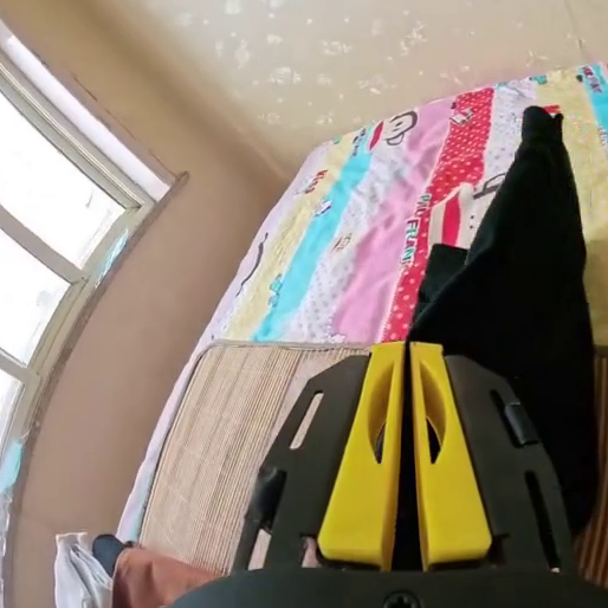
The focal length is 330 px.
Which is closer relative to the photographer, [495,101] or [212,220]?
[495,101]

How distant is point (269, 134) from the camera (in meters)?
1.606

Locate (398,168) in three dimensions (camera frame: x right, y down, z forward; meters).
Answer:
(0.249, -0.397, 0.900)

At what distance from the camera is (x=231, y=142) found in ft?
5.762

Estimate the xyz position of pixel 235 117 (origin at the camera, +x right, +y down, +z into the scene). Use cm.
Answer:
(-39.1, -94.0, 160.3)

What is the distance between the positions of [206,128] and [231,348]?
1413mm

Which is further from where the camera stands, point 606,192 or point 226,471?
point 226,471

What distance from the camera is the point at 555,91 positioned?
65.4cm

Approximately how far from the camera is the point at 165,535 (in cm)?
64.8

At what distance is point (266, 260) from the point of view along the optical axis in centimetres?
108.8

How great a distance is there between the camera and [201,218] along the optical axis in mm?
1691

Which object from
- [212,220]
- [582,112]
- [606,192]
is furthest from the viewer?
[212,220]

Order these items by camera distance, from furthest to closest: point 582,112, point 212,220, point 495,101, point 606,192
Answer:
point 212,220 > point 495,101 > point 582,112 > point 606,192

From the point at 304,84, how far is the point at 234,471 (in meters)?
1.425

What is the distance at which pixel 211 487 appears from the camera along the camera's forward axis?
0.627 metres

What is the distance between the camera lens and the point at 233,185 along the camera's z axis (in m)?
1.808

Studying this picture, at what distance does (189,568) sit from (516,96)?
138.5 centimetres

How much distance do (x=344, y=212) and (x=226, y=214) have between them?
100.6 centimetres

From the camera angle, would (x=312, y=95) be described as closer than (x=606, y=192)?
No

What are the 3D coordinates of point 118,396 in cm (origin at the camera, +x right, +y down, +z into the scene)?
(-84.0, 36.7, 136.3)

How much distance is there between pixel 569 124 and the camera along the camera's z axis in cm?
54.3

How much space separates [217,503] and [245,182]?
164.7 cm

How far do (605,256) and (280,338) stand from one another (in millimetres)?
652
